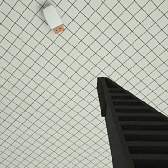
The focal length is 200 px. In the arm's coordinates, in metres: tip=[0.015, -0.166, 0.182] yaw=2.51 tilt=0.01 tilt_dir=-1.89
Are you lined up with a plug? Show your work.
Plug: pixel (53, 18)
Where the gripper would land: (59, 20)
Gap right in the picture ≈ -0.008 m
Gap up in the picture ≈ 0.001 m
Picture right, in the arm's axes = (cos(yaw), sin(yaw)) = (cos(2.51), sin(2.51)) = (-0.807, 0.590)
Picture up, in the arm's axes = (-sin(yaw), cos(yaw)) = (-0.590, -0.807)
Move = gap right × picture right + gap up × picture up = -0.008 × (-0.807, 0.590) + 0.001 × (-0.590, -0.807) = (0.006, -0.006) m
New position = tip + move = (0.015, -0.166) + (0.006, -0.006) = (0.021, -0.172) m
Distance to move = √(0.006² + (-0.006)²) = 0.008 m
Lined up (within 0.02 m)? 0.008 < 0.02, so yes
